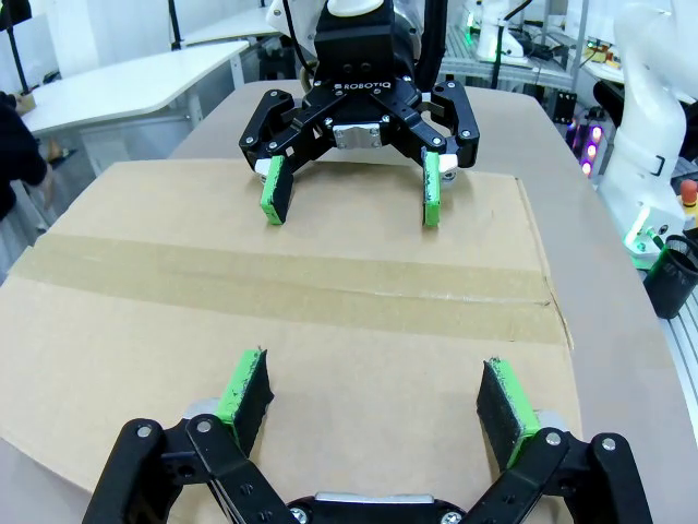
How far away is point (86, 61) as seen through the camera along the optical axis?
1266 mm

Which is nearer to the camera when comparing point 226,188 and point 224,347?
point 224,347

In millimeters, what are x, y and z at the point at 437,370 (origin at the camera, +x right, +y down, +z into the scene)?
(35, 41, 153)

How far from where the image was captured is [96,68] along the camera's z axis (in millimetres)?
1292

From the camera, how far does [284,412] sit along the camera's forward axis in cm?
14.2

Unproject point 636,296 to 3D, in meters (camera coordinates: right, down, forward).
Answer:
(0.276, 0.028, 0.312)

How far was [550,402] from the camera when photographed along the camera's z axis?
139 millimetres

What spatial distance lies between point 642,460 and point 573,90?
1522 millimetres

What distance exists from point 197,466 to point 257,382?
3.8 cm

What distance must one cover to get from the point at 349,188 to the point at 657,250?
1.835ft

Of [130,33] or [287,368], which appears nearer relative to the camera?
[287,368]

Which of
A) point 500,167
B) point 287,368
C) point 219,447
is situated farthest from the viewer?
point 500,167

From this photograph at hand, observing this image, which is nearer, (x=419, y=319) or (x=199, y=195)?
(x=419, y=319)

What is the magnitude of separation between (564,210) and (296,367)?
0.385m

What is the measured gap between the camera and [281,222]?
0.231 m

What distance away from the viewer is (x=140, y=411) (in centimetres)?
14.2

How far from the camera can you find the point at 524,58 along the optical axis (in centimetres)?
132.6

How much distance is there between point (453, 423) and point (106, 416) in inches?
5.60

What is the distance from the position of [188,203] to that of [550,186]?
0.412 m

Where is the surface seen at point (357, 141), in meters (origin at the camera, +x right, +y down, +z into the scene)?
(0.004, -0.081, 0.245)

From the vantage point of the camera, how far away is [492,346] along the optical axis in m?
0.164

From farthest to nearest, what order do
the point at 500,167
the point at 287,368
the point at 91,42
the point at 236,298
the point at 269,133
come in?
the point at 91,42, the point at 500,167, the point at 269,133, the point at 236,298, the point at 287,368

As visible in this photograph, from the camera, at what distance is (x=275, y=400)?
0.146 m
